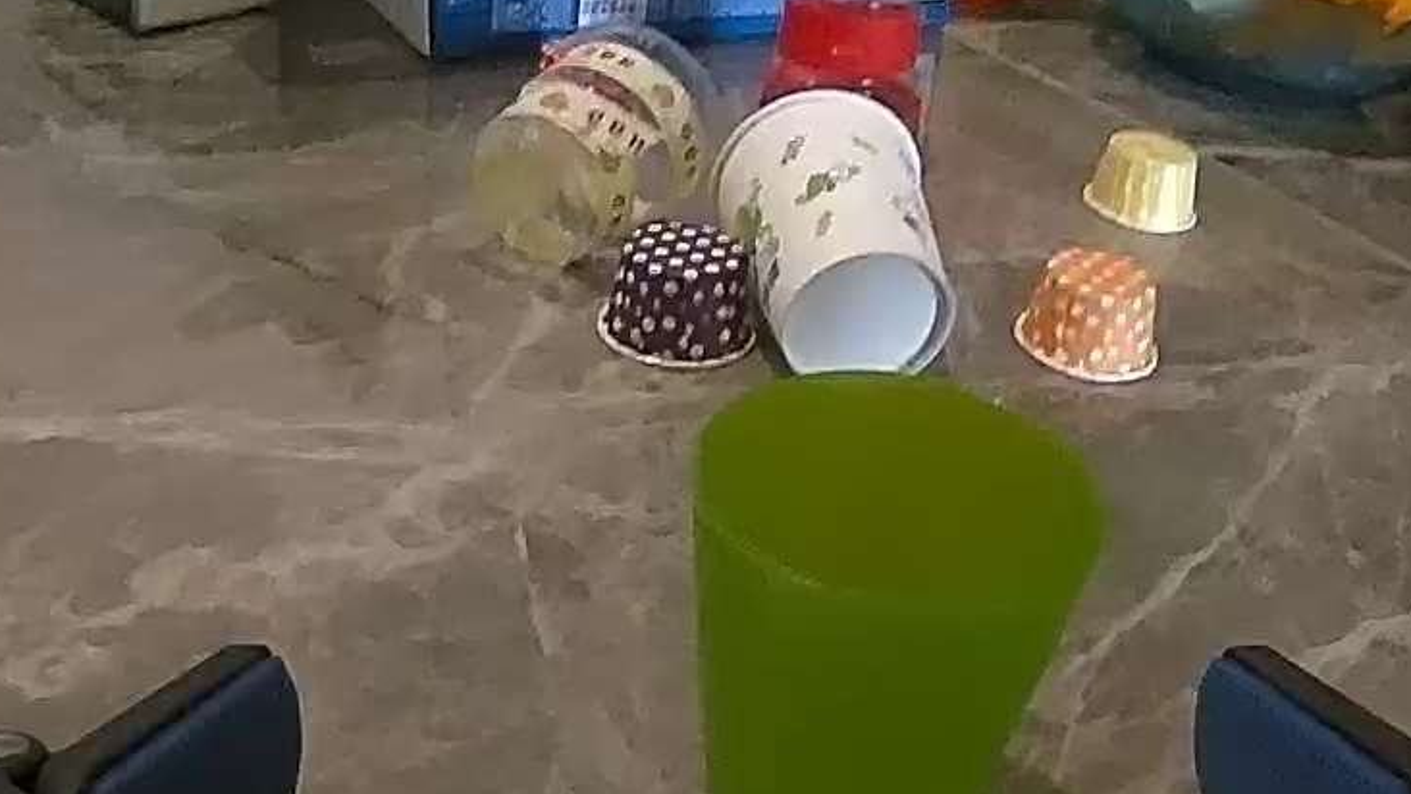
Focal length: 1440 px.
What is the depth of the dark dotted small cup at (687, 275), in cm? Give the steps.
Real span ≈ 4.7 cm
Opposite edges: (668, 369), (698, 222)
Apparent span = √((698 - 668)² + (369 - 222)²) = 150 px
Distance = focal length · real span / apparent span = 1440 · 4.7 / 150 = 45.1 cm
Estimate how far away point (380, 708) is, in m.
0.298
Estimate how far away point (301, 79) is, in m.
0.631
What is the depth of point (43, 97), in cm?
58.6
